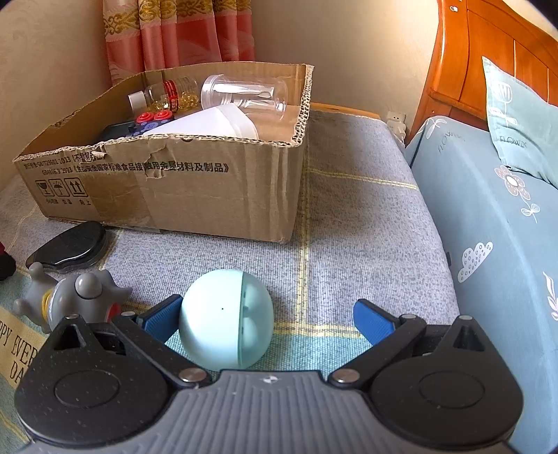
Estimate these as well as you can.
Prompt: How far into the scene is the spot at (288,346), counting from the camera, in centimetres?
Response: The spot at (288,346) sits about 13.7 centimetres away.

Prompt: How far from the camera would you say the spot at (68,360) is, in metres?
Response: It's 0.049 metres away.

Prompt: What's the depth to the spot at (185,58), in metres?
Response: That's 0.539 metres.

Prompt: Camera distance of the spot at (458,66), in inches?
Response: I'd estimate 21.9 inches.

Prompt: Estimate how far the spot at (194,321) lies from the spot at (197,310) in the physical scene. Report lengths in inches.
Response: They're about 0.2 inches apart.

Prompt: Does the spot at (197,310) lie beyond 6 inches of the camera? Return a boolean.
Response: false

